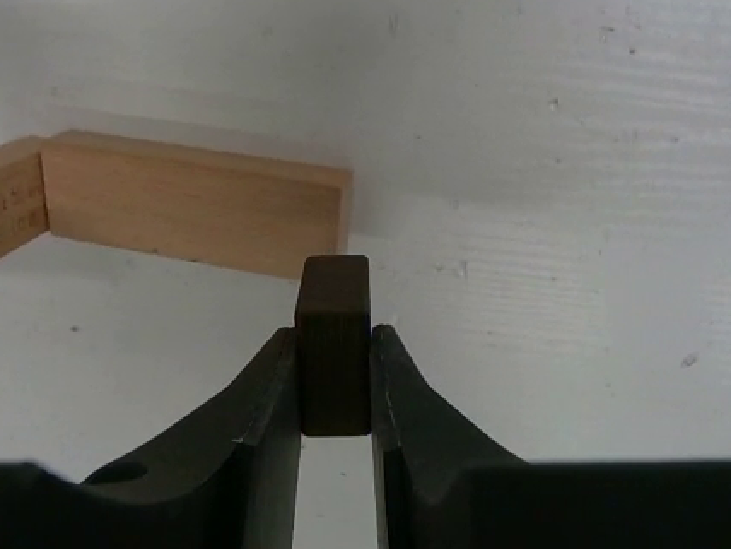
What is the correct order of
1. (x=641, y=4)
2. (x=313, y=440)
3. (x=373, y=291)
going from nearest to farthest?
(x=641, y=4)
(x=373, y=291)
(x=313, y=440)

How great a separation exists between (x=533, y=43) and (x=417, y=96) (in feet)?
0.104

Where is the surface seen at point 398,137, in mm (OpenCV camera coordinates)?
(9, -37, 181)

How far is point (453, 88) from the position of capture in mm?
172

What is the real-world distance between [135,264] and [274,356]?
0.112 meters

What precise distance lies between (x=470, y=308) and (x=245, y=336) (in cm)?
7.3

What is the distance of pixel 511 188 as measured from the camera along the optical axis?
0.590ft

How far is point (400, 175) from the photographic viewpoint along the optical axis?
18.5cm

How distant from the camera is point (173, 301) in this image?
21.9cm

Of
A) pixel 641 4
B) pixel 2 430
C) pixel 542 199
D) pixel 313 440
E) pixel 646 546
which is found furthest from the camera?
pixel 2 430

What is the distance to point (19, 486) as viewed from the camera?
0.110 ft

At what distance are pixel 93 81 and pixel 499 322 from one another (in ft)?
0.449

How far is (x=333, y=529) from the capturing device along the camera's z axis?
0.810 feet

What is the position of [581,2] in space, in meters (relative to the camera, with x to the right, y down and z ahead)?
(0.051, -0.064, 0.157)

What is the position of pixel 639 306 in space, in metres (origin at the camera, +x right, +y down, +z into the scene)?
(0.076, 0.009, 0.186)

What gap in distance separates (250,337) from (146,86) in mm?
83

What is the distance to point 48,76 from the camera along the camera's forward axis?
19.5 centimetres

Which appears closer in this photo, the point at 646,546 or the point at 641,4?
the point at 646,546

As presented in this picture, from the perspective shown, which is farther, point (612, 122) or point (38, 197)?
point (38, 197)

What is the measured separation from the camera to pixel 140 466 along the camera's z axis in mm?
76

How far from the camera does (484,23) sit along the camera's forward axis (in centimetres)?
16.4

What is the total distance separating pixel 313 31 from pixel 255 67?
0.019 metres

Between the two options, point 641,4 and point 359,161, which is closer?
point 641,4
